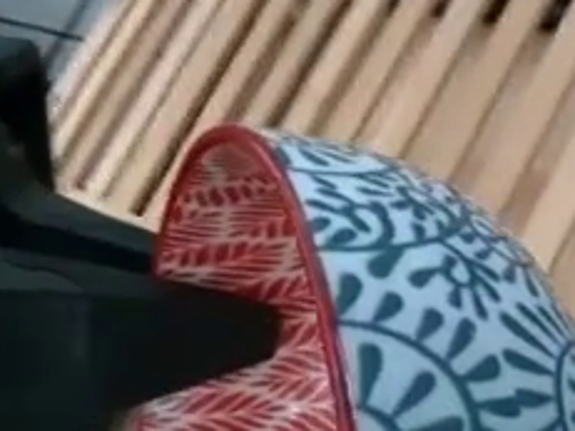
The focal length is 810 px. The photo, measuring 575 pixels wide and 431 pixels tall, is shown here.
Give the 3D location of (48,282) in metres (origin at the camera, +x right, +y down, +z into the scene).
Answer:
(-0.042, 0.013, 0.156)

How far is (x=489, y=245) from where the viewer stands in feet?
0.330

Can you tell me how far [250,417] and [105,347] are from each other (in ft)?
0.107

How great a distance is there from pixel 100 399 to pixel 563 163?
0.160m

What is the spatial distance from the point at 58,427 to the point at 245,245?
0.049 metres

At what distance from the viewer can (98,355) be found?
156mm

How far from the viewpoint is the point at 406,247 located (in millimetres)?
93

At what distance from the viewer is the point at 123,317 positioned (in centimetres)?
15.5

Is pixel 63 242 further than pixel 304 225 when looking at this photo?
Yes

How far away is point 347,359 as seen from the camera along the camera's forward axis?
0.263 feet

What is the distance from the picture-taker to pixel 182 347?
0.159 meters

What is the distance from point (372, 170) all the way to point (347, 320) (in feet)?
0.099

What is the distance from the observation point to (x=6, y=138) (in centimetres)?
19.4

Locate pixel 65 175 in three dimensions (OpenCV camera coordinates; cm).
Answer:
(-10.1, -1.7, 41.5)

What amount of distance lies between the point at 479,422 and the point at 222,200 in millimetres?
85

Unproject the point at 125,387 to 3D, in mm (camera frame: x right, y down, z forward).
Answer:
(-30, 33, 158)

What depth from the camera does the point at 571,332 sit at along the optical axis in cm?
9.9

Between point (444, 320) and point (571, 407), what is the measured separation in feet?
0.061

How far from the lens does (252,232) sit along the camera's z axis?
0.161 meters
